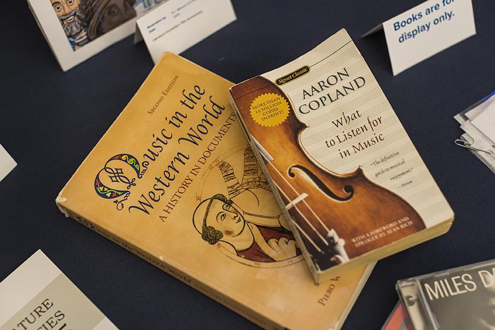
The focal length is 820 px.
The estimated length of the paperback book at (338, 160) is 166 millimeters.
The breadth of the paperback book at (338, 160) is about 110 millimeters.
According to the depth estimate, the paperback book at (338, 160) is 629 millimeters from the camera.
